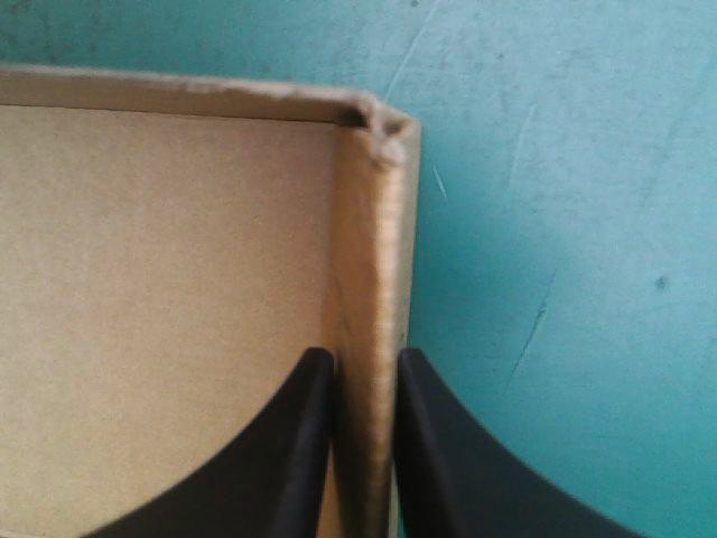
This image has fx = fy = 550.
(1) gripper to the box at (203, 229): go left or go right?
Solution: left
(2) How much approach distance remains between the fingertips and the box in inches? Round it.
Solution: 3 inches
